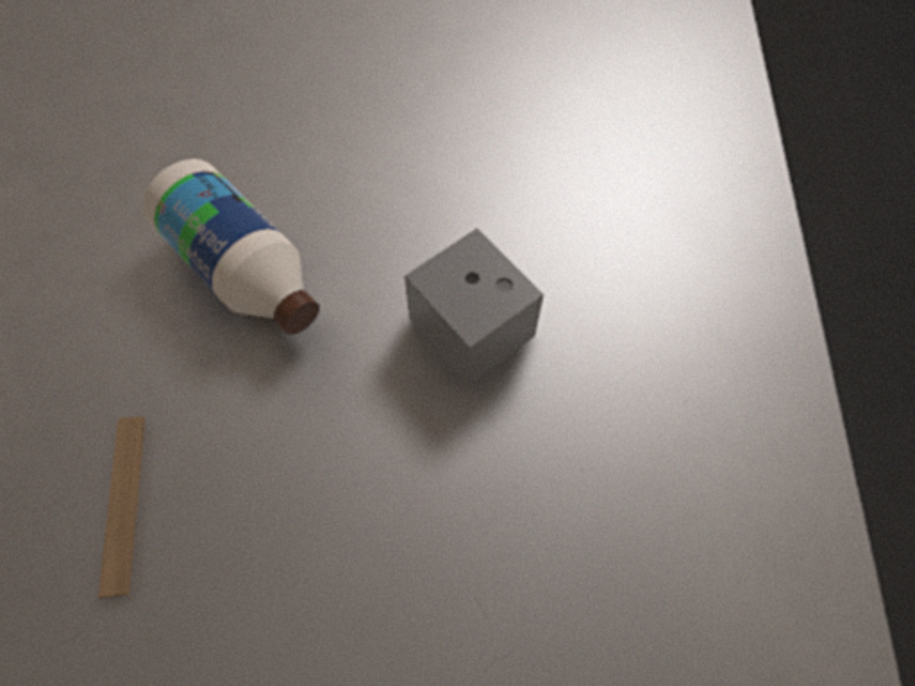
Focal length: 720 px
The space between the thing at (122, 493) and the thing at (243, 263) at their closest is 0.09 metres.
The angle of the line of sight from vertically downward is 27°.
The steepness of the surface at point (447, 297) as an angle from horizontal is 0°.
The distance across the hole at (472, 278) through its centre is 0.01 metres.
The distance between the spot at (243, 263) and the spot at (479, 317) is 0.16 metres.
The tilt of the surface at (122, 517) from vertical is 89°.
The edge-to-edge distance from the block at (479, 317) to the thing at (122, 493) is 0.20 metres.
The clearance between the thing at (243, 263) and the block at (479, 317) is 0.06 metres.
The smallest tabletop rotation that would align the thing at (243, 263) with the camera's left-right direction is 46°.
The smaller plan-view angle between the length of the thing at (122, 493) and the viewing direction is 7°.
